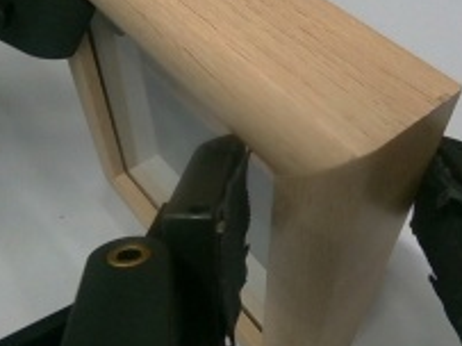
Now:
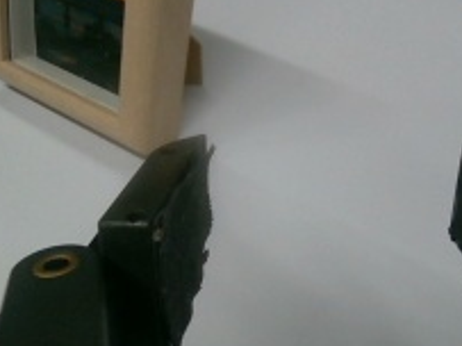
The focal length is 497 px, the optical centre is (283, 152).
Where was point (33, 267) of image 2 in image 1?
on the gripper
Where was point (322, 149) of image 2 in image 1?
out of view
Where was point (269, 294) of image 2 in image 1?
out of view
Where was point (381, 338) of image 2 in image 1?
out of view
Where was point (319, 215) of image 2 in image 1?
out of view
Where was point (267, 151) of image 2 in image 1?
out of view
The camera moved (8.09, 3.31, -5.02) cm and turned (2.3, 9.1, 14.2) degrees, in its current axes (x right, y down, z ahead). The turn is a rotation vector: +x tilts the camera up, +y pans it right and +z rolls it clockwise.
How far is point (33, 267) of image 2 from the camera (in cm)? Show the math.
In image 1: it moves with the camera, so can't triangulate
Depth ≈ 6.8 cm
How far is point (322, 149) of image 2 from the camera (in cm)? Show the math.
In image 1: out of view, so can't triangulate
Depth ≈ 25.9 cm
